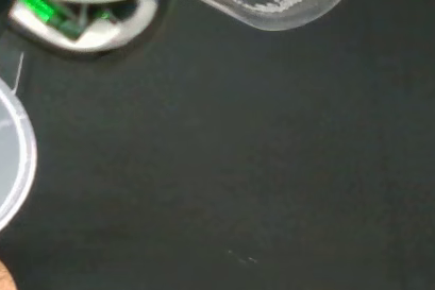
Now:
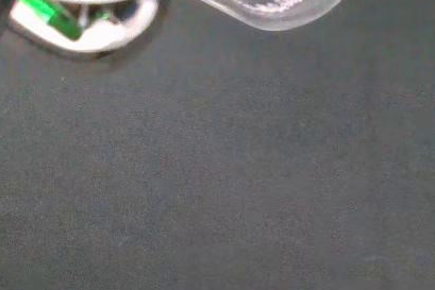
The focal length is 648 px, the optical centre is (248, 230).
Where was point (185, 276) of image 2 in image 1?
[259, 213]
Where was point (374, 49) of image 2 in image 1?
[376, 64]
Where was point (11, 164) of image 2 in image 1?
[136, 139]
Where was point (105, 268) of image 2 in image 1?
[205, 207]
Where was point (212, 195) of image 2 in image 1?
[271, 161]
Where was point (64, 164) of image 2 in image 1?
[171, 140]
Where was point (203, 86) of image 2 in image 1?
[259, 89]
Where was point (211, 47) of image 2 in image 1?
[261, 62]
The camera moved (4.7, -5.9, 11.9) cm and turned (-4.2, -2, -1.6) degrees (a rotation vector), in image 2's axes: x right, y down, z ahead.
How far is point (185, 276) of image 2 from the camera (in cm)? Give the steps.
In image 1: (259, 213)
Lens distortion: small
With the camera's turn undone = (259, 213) rotated by (4.2, 2, 1.6) degrees = (283, 166)
Shift in y = 166 - 276 = -110 px
Pixels from centre = 166 - 230 = -64 px
Depth = (focal length * move down - pixels from centre * move ahead) / shift = (648 * (-5.9) - (-64) * 11.9) / (-110) = (-3823.2 - (-761.6)) / (-110) = -3061.6 / (-110) = 27.8 cm
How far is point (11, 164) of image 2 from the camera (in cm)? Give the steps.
In image 1: (136, 139)
Lens distortion: small
With the camera's turn undone = (136, 139) rotated by (4.2, 2, 1.6) degrees = (161, 88)
Shift in x = 161 - 11 = 150 px
Pixels from centre = 161 - 248 = -87 px
Depth = (focal length * move right - pixels from centre * move ahead) / shift = (648 * 4.7 - (-87) * 11.9) / 150 = (3045.6 - (-1035.3)) / 150 = 4080.9 / 150 = 27.2 cm
